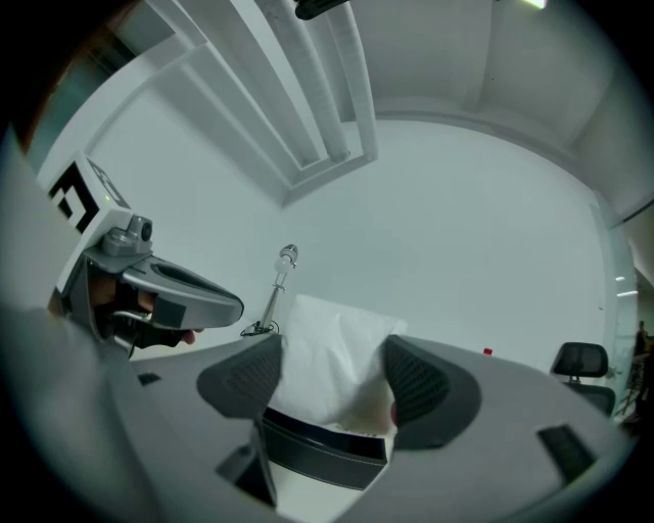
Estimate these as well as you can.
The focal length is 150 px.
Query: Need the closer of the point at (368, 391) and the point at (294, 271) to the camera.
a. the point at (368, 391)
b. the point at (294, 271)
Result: a
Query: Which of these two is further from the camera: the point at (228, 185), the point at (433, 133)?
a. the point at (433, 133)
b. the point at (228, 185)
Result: a
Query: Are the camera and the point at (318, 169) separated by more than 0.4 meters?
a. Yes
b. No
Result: a
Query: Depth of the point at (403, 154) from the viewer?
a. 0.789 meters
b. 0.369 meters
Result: a
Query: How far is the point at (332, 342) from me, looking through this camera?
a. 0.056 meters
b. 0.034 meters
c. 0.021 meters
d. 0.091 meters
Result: d
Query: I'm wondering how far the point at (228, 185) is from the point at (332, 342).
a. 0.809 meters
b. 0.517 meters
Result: a
